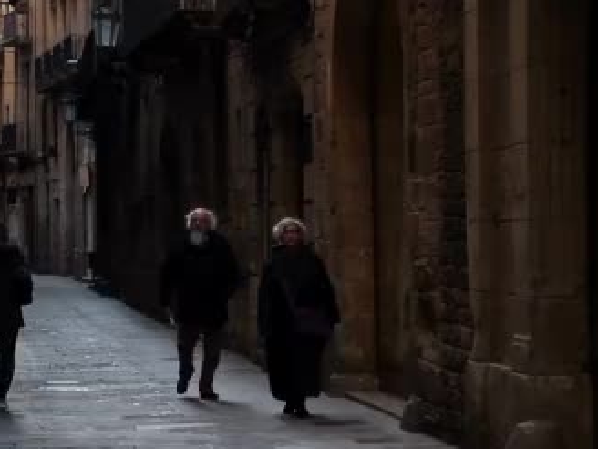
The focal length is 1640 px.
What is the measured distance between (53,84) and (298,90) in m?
28.2

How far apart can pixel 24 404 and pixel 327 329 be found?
2781mm

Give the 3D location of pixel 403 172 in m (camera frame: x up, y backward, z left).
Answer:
(0.42, -13.23, -0.85)

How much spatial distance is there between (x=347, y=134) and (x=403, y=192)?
1.65 m

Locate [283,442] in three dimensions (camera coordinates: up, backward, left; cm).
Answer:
(-145, -1095, 10)

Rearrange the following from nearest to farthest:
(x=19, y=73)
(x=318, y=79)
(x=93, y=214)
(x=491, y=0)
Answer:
1. (x=491, y=0)
2. (x=318, y=79)
3. (x=93, y=214)
4. (x=19, y=73)

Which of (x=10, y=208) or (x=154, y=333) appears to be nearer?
(x=154, y=333)

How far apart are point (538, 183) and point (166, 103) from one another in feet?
55.5

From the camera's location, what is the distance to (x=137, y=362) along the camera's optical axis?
1821 cm

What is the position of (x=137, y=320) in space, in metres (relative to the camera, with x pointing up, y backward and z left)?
(-1.55, -26.66, 2.61)

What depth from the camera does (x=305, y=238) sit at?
12.9 metres

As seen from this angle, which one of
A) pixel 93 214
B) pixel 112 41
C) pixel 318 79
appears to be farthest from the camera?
pixel 93 214

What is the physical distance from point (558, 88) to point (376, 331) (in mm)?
5811

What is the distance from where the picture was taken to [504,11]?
32.2ft

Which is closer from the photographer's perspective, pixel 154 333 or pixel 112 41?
pixel 154 333

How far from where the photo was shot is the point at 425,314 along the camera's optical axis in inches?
448

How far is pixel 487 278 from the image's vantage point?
32.4 ft

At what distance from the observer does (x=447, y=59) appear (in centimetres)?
1088

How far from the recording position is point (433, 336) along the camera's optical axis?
36.8 feet

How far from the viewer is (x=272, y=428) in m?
11.8

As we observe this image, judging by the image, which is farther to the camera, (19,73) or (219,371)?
(19,73)

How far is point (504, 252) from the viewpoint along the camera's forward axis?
32.0ft

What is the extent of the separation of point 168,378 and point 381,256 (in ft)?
9.24
